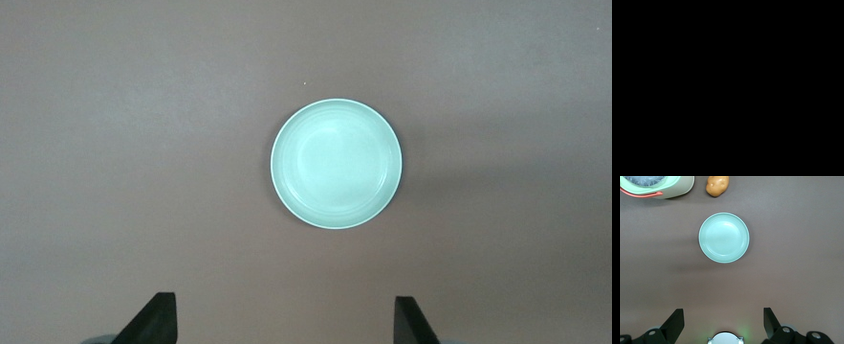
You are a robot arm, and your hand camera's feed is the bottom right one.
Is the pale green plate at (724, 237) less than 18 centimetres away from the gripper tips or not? nope
